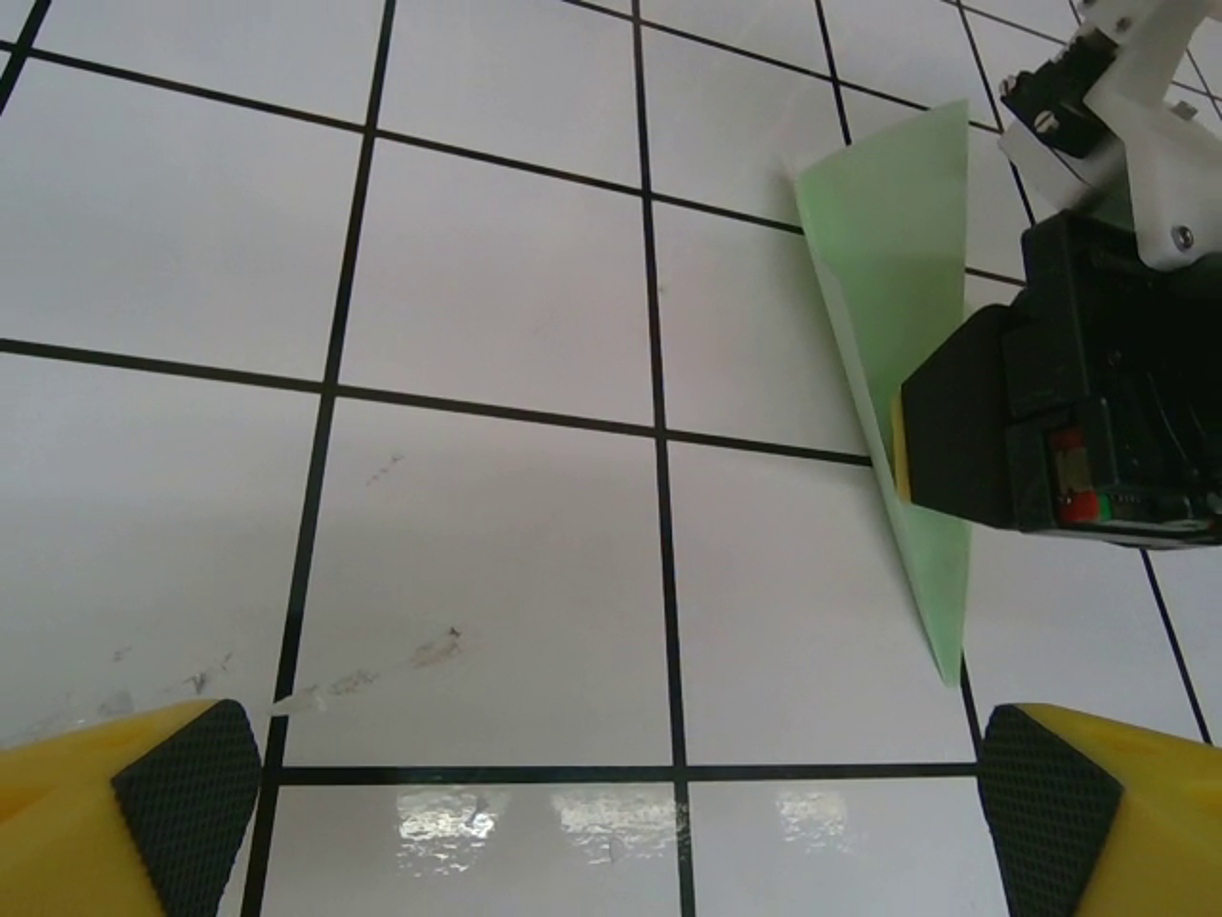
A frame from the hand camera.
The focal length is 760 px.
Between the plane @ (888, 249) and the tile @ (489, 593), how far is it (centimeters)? 21.0 cm
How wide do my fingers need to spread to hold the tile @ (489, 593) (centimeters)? 9.4 cm
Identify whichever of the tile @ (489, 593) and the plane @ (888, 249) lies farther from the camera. the plane
